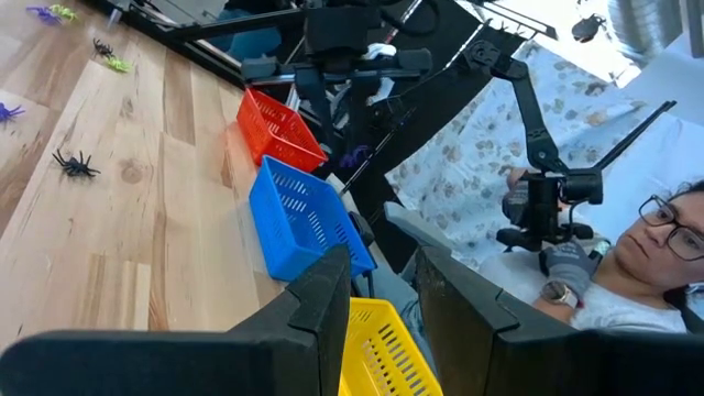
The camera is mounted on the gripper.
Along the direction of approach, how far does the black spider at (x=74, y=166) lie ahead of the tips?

19.4 cm

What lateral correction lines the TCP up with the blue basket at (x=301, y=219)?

left 8.3 cm

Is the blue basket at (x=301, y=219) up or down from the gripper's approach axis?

down

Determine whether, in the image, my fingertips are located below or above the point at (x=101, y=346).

above

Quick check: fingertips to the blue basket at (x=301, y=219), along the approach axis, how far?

34.9 cm

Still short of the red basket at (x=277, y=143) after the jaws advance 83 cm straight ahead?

no

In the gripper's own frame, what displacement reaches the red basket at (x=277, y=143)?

left 12.1 cm / down 4.0 cm / forward 40.9 cm

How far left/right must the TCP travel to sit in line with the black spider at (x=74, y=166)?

left 24.9 cm

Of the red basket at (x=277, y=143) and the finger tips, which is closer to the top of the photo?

the red basket at (x=277, y=143)

